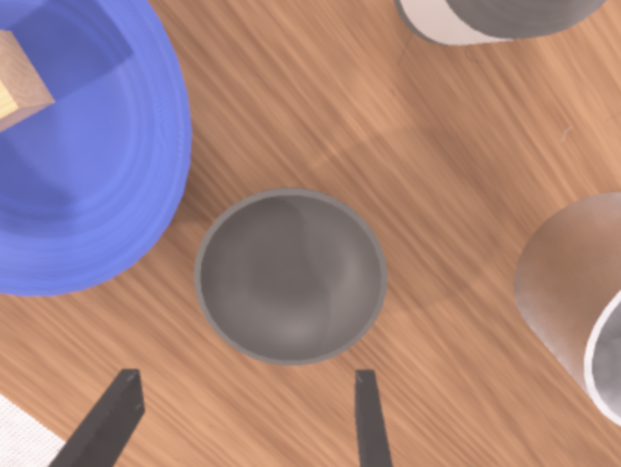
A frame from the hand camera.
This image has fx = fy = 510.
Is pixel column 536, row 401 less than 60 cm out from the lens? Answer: yes
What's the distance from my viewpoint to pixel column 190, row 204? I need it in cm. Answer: ~25.9 cm
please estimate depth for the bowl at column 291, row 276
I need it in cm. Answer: ~26.7 cm
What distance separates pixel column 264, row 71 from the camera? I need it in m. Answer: ~0.239 m
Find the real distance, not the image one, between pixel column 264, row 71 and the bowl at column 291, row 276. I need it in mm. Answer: ~102 mm
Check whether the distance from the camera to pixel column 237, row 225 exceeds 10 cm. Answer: yes
